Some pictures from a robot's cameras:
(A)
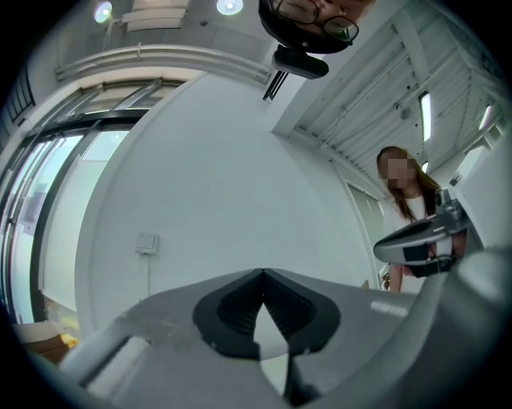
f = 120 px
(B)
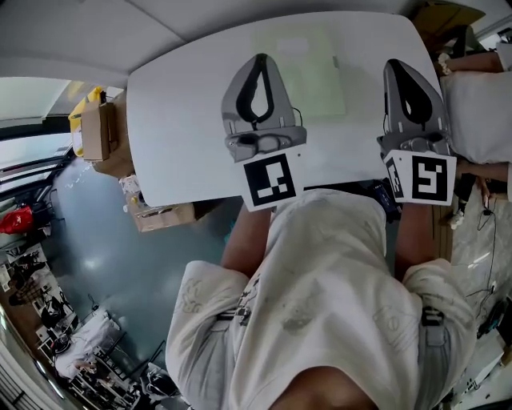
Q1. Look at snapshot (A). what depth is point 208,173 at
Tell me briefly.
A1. 632 millimetres or so.

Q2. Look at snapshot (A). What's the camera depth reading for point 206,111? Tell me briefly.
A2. Approximately 900 millimetres.

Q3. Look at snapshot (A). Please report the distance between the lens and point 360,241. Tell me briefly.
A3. It's about 1081 millimetres away.

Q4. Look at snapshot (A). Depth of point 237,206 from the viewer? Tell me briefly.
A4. That's 619 millimetres.

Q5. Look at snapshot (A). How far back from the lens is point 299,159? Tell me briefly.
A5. Estimated at 1158 millimetres.

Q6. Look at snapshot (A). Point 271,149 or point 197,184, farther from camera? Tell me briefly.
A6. Looks like point 271,149.

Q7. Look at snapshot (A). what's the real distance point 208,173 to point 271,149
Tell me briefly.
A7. 630 millimetres or so.

